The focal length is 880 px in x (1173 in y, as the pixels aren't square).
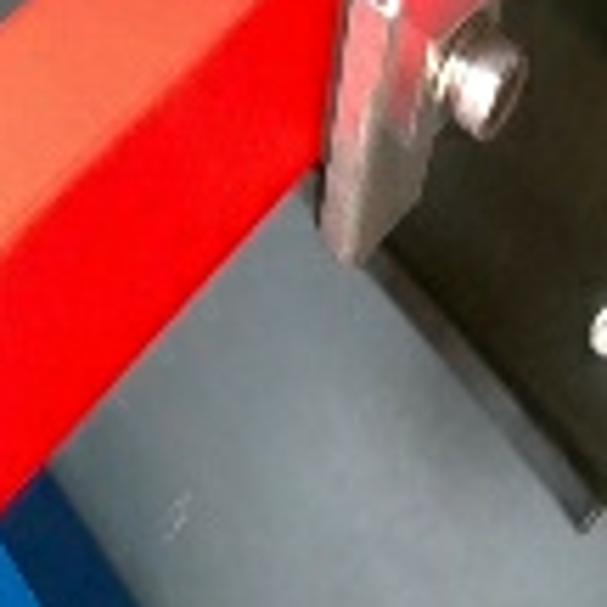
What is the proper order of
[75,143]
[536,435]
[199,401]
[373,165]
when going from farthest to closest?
[199,401] > [536,435] > [373,165] > [75,143]

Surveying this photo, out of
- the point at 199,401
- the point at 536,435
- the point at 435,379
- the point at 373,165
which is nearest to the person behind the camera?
the point at 373,165

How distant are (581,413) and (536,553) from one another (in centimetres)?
3.5

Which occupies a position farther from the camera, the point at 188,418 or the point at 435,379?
the point at 188,418

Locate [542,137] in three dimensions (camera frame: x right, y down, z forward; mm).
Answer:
(70, -37, 271)

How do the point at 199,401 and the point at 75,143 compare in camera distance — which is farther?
the point at 199,401

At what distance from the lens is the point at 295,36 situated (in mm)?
129

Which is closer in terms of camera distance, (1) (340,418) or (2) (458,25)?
(2) (458,25)

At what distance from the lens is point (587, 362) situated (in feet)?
0.859

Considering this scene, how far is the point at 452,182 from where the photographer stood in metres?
0.280

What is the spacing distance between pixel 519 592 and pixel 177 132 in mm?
193

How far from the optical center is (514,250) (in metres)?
0.271

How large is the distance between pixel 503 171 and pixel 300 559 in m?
0.114

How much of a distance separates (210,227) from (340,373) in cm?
17.1

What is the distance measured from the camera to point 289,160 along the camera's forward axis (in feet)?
0.453

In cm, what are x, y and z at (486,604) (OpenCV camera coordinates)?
(5.4, 6.8, 27.4)

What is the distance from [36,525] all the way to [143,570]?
0.041 metres

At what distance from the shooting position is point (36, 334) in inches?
4.23

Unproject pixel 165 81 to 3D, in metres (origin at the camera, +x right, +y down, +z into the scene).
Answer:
(-0.018, -0.022, 0.113)

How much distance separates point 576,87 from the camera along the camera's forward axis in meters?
0.269

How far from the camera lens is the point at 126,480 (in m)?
0.323

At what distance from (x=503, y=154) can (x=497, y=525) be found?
0.084 metres

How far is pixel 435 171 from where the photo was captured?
0.282 metres
